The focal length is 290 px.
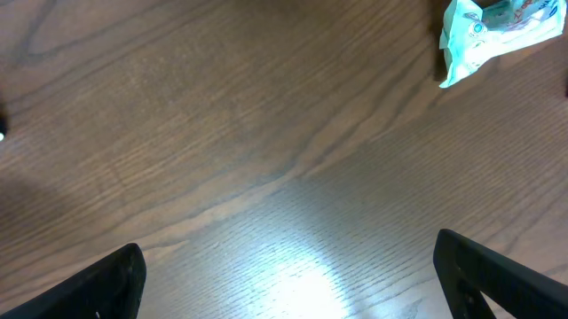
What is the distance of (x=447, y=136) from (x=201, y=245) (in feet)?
0.918

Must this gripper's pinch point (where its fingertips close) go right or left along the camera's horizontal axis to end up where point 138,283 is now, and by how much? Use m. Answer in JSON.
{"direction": "left", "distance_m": 0.045}

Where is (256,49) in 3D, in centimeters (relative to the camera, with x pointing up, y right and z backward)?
(10.8, -2.5, -28.3)

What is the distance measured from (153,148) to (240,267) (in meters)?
0.156

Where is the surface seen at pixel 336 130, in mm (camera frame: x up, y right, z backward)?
(28, 56, -292)

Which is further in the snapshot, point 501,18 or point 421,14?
point 421,14

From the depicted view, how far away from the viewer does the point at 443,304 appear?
31.3 cm

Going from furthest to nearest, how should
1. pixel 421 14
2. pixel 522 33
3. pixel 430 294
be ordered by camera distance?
pixel 430 294 > pixel 421 14 > pixel 522 33

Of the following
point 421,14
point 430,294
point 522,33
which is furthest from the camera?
point 430,294

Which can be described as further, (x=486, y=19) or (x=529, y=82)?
(x=529, y=82)

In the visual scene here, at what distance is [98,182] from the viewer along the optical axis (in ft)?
0.983

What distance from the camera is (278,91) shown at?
0.288 metres

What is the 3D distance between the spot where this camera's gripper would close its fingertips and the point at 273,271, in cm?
23.2

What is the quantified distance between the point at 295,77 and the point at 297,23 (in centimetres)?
5.2

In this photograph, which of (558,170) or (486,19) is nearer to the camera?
(486,19)

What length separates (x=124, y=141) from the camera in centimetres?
29.5

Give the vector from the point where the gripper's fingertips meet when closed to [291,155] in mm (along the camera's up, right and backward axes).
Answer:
(38, 11, -201)

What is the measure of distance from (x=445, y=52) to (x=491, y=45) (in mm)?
35

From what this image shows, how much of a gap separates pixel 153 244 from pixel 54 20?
0.245 m

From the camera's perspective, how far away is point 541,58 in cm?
28.2

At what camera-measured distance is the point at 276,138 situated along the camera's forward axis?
0.963 ft

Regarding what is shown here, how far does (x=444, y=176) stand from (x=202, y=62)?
0.894 feet

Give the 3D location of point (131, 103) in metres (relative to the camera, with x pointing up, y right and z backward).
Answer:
(0.056, -0.152, -0.290)

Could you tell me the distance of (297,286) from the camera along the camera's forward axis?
31.2 cm

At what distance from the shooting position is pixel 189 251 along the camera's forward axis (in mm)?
308

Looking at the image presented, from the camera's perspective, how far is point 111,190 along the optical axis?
30.1 cm

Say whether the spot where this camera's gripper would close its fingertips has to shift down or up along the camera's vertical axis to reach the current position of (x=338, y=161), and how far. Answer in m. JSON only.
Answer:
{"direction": "up", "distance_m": 0.031}
